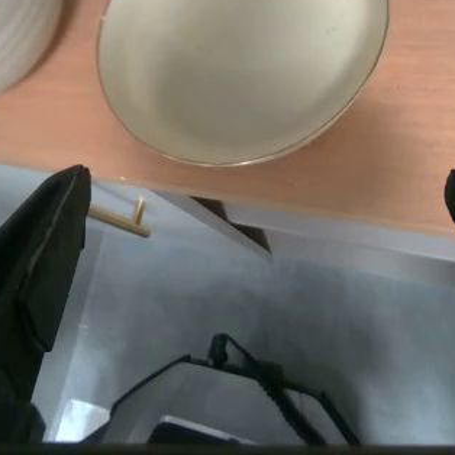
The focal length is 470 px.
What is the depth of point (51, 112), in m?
0.294
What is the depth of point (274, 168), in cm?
24.7
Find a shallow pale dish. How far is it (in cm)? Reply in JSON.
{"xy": [244, 28], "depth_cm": 27.8}
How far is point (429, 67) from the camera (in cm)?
24.4
